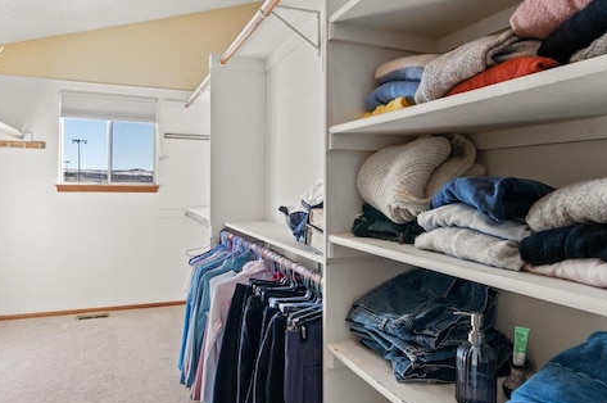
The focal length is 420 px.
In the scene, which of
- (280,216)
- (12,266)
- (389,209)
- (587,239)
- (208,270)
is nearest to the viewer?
(587,239)

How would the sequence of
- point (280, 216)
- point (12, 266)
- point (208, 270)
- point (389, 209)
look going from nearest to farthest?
1. point (389, 209)
2. point (208, 270)
3. point (280, 216)
4. point (12, 266)

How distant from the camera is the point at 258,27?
216 cm

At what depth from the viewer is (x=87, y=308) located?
12.8ft

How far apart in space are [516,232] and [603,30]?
1.14ft

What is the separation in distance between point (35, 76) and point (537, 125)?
4.03 meters

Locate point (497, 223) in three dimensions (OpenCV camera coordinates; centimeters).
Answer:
(36, 4, 83)

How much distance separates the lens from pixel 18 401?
2.39 m

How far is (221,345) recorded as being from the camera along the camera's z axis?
1.67 meters

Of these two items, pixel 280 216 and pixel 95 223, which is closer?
pixel 280 216

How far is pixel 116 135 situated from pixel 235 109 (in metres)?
1.89

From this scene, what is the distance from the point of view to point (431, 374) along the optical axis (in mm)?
1043

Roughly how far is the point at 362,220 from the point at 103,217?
3.41m

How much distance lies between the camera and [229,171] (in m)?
2.71

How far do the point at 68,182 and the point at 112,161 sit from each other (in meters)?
0.44

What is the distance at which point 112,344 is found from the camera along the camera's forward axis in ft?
10.5

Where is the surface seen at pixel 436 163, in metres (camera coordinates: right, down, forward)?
(0.35, -0.10, 1.14)

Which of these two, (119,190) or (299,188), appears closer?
(299,188)

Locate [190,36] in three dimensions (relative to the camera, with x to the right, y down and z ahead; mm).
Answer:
(-1102, -1606, 3980)

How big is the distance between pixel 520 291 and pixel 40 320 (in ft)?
13.4

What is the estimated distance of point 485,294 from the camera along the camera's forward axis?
3.80ft

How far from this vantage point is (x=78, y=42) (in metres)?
3.69

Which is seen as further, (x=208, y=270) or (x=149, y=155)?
(x=149, y=155)
